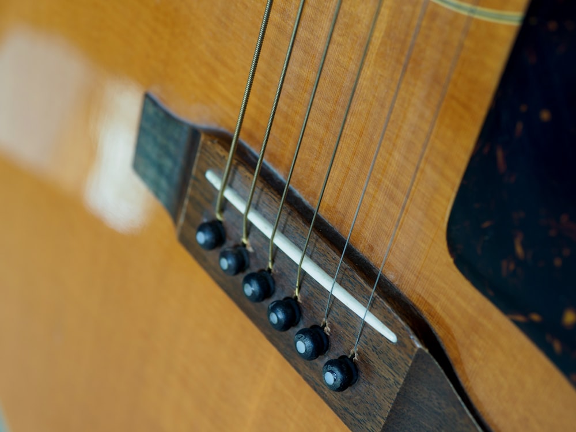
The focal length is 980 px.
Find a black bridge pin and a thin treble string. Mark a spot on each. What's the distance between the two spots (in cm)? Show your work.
Black bridge pin: at (311, 342), depth ~ 26.0 cm
Thin treble string: at (418, 167), depth ~ 23.7 cm
Difference in the image plane ~ 5.2 cm
Depth difference = 26.0 - 23.7 = 2.3 cm
Distance = sqrt(difference in the image plane**2 + depth difference**2) = sqrt(5.2**2 + 2.3**2) = 5.7 cm
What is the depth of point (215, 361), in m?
0.319
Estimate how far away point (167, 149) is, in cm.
31.7
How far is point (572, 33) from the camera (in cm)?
20.2
